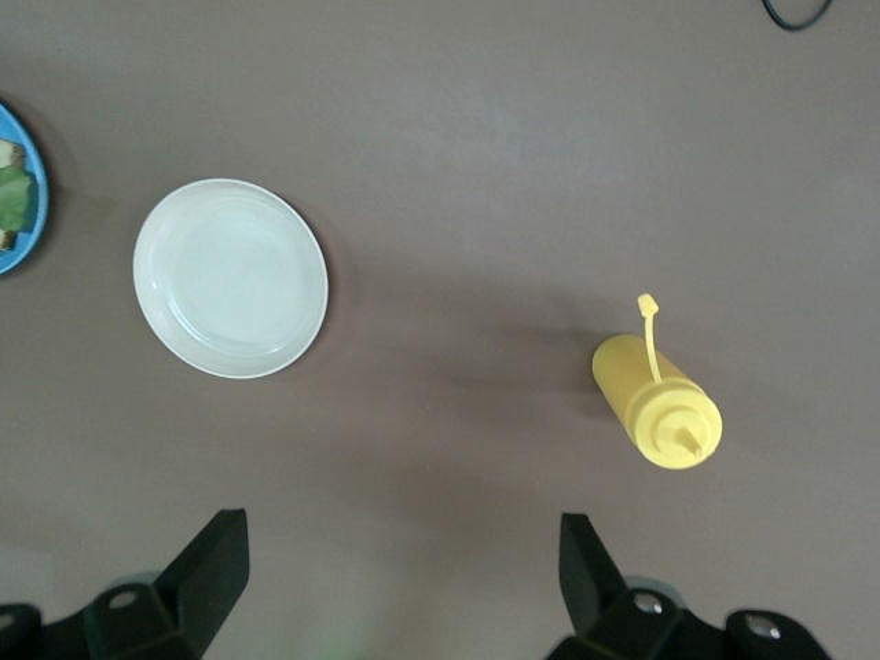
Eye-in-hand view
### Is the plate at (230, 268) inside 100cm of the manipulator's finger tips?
Yes

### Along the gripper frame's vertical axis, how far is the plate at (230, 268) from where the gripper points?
Up 8.0cm

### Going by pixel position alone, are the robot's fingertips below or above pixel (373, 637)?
Above

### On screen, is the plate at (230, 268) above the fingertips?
Yes

